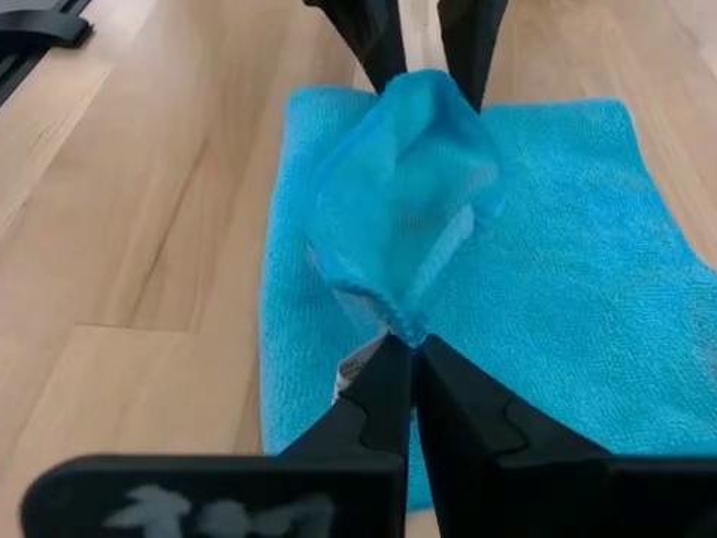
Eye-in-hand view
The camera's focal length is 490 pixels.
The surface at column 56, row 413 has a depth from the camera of 16.1 cm.
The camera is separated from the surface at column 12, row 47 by 28.5 cm.
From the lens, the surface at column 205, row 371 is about 17.3 cm away.
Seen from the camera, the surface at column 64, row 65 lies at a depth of 27.9 cm.
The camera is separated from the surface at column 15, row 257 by 19.7 cm.
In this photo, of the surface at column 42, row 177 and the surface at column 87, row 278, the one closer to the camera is the surface at column 87, row 278.
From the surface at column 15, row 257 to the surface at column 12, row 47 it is 16.7 cm.
